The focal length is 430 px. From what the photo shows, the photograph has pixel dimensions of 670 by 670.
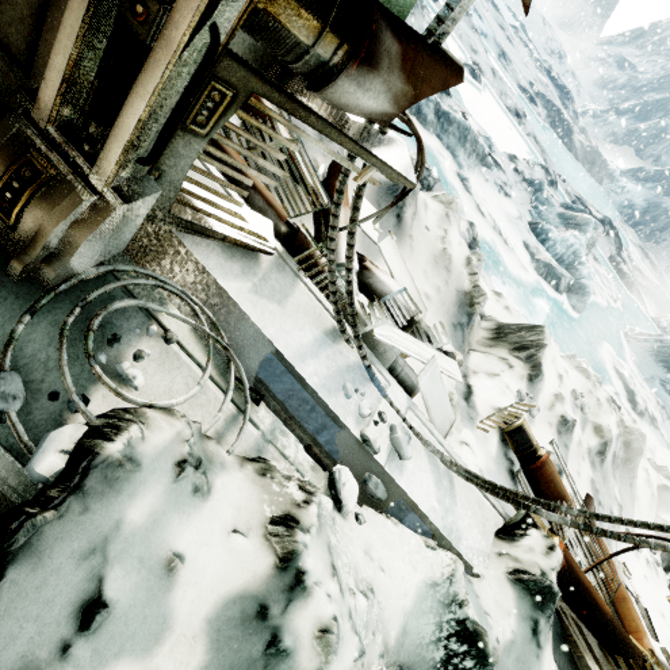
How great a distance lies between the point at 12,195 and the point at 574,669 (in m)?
3.89

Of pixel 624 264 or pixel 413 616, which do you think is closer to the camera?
pixel 413 616

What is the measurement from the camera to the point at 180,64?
1.14 metres

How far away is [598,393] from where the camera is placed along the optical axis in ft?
17.8

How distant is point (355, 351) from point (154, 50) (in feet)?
6.07

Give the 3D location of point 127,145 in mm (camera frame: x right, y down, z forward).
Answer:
(-625, -570, 1284)

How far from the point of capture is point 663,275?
31.6 metres

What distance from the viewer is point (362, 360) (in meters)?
2.58

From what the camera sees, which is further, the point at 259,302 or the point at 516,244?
the point at 516,244

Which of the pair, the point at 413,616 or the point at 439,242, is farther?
the point at 439,242

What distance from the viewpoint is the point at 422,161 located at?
2.03m

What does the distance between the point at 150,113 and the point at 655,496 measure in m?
7.95

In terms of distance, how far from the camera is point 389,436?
2.52 m

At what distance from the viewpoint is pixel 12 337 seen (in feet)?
4.49

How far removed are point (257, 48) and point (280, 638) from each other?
1978 mm

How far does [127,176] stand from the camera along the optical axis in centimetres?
146

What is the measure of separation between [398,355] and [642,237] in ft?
140

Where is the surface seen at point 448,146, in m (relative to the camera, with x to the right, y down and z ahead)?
(2.58, -4.30, 10.09)

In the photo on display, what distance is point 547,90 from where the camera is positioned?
36.1 meters

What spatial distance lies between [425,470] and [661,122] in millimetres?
57627

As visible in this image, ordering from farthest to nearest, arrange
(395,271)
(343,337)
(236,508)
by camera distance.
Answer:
(395,271), (343,337), (236,508)

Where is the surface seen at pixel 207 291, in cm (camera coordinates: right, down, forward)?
(-61, -21, 205)

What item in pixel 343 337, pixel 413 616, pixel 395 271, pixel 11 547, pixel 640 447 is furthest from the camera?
pixel 640 447
